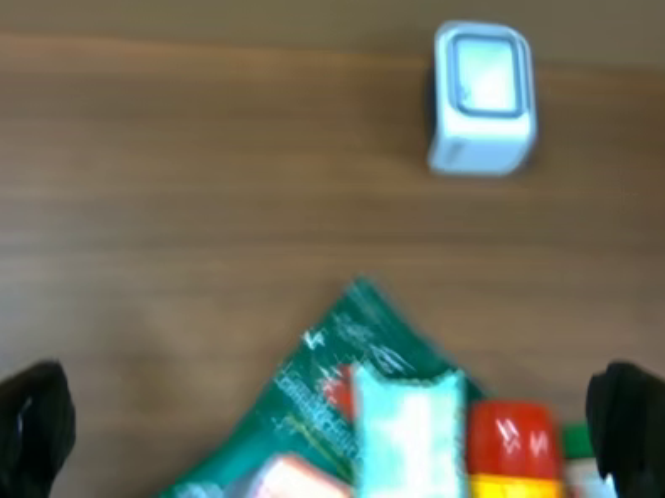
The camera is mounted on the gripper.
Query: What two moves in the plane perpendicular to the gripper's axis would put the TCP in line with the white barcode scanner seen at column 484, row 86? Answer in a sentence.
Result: In gripper coordinates, pointing the fingers straight at the white barcode scanner seen at column 484, row 86 calls for a shift of 5.3 in right and 2.3 in down.
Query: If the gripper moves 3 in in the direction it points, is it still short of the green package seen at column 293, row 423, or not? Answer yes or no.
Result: yes
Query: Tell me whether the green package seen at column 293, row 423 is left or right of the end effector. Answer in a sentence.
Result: To line up with the green package seen at column 293, row 423, the gripper must shift left.
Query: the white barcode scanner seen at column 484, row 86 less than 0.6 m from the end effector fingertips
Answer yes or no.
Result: yes
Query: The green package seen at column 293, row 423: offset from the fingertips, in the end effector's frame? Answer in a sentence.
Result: Measured from the fingertips in gripper coordinates, the green package seen at column 293, row 423 lies 1.2 in left, 9.5 in down and 8.1 in forward.
